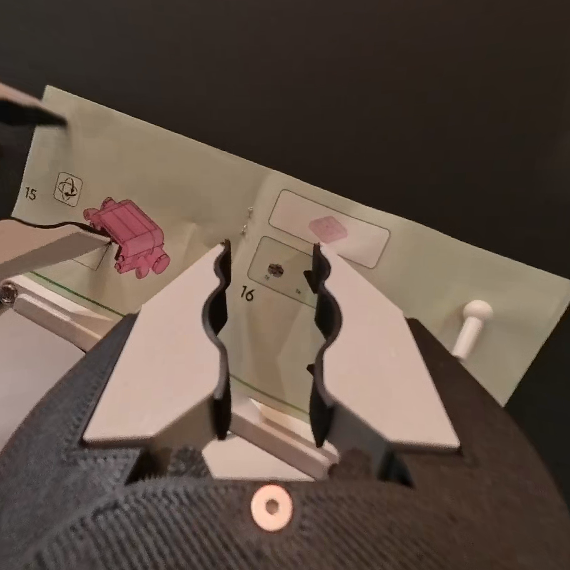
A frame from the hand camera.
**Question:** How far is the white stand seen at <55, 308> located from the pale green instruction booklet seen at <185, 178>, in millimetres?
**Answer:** 95 mm

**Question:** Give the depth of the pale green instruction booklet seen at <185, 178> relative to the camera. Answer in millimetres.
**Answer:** 157 mm

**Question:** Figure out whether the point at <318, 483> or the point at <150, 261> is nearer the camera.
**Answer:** the point at <318, 483>

